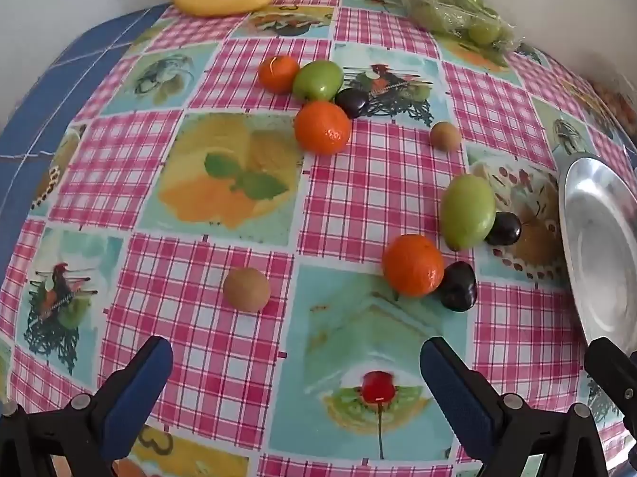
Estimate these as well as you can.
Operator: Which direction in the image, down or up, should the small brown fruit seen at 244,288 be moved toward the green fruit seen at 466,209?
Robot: Up.
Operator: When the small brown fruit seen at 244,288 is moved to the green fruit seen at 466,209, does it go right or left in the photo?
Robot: Right.
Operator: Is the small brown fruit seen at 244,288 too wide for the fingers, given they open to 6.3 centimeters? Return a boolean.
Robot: False
